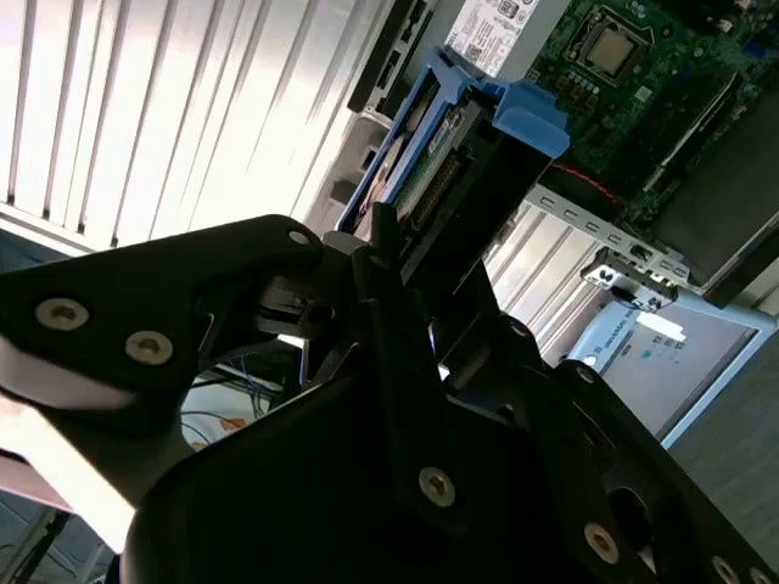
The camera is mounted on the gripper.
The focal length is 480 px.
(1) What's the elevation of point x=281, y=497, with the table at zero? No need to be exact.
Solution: Measured up from the table, point x=281, y=497 is at 49 cm.
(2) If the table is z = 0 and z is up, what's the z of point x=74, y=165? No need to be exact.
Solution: Measured up from the table, point x=74, y=165 is at 0 cm.
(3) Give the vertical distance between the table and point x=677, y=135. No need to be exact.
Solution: Measured up from the table, point x=677, y=135 is at 7 cm.
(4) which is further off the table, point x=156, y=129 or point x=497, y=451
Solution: Of point x=156, y=129 and point x=497, y=451, point x=497, y=451 is higher.
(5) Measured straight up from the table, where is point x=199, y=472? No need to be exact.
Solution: Relative to the table, the height of point x=199, y=472 is 48 cm.
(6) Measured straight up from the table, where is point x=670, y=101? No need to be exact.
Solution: Point x=670, y=101 is 6 cm above the table.
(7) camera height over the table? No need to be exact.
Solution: The camera is 53 cm above the table.
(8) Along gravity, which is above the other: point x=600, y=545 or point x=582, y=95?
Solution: Of point x=600, y=545 and point x=582, y=95, point x=600, y=545 is higher.
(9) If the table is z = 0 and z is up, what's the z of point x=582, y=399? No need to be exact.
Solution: Measured up from the table, point x=582, y=399 is at 44 cm.
